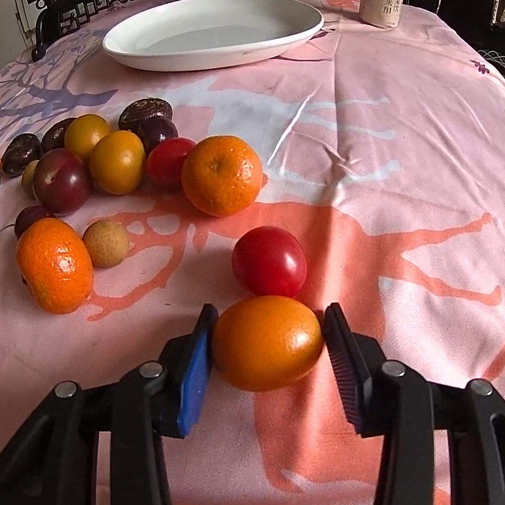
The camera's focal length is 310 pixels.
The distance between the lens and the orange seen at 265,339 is 96 mm.
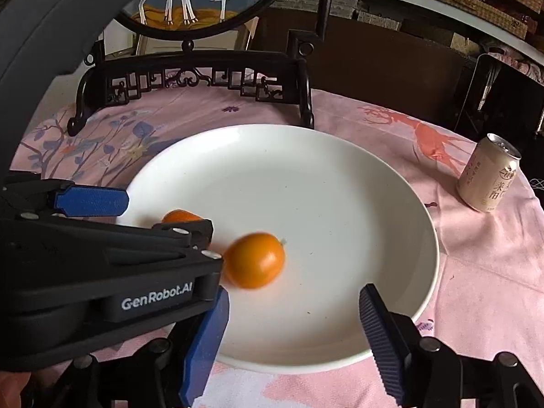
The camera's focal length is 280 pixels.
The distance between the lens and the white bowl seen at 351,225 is 249 mm.
